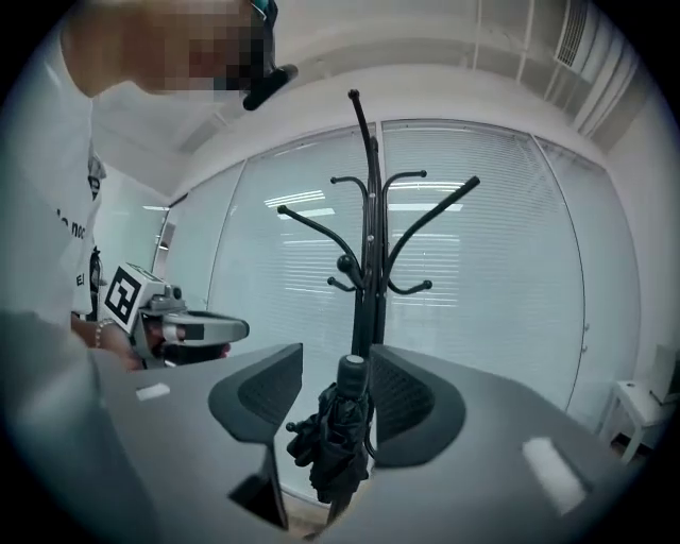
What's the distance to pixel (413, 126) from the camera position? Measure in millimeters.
807 mm
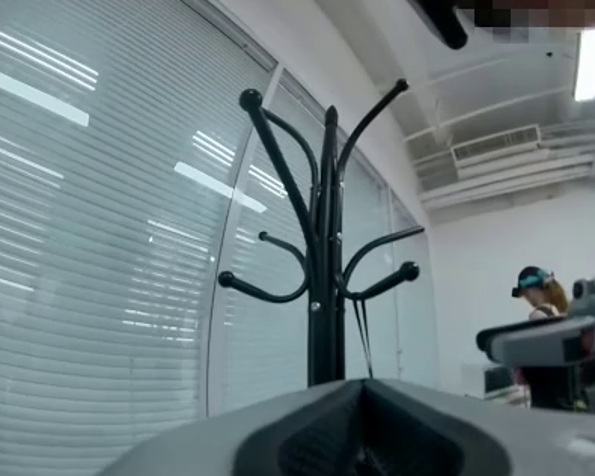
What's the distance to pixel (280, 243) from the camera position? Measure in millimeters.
462 mm
